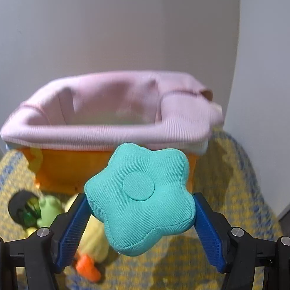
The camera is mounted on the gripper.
I want to know how far the surface at (x=149, y=30) is from the camera. Answer: Around 386 millimetres.
I want to know how far the surface at (x=157, y=46) is from the camera. Answer: Around 417 millimetres.
I want to know how far the pink ribbed fabric located at (x=107, y=111) is from the camera. Answer: Around 369 millimetres.
I want to know how far the orange plastic crate located at (x=66, y=167) is from the camera. Answer: Around 263 millimetres.
I want to know how far the surface at (x=240, y=21) is from the camera. Answer: Around 319 millimetres.
I want to know how far the surface at (x=109, y=213) is from the camera. Answer: Around 98 millimetres.
The surface at (x=130, y=198) is how far from the camera? Answer: Its depth is about 105 millimetres.
Depth-wise, which is further back, the surface at (x=182, y=116) or the surface at (x=6, y=98)? Answer: Farther: the surface at (x=6, y=98)
